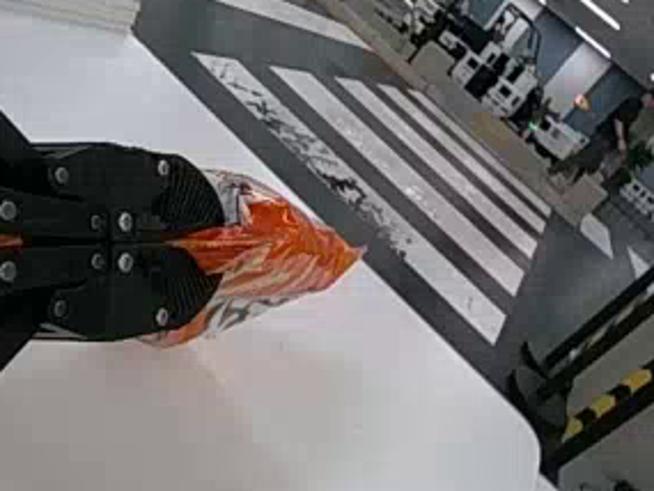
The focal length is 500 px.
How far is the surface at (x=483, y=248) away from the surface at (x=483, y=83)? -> About 21.1 feet.
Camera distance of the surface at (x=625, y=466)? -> About 6.7 feet.
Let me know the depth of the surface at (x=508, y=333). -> About 8.5 feet.
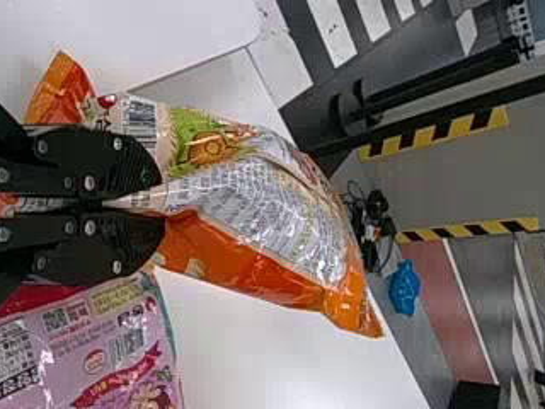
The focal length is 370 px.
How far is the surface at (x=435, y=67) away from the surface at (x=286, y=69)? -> About 9.7 feet.
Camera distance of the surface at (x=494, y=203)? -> About 6.5 feet.
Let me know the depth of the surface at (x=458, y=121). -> About 6.1 feet.
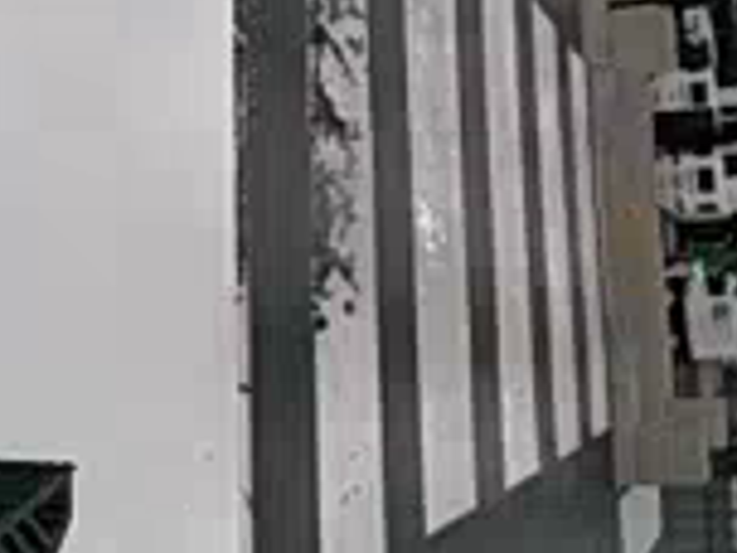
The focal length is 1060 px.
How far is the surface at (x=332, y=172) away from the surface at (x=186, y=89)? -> About 6.9 feet.
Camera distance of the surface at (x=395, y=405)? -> About 10.0 feet.
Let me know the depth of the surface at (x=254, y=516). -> About 7.5 feet.
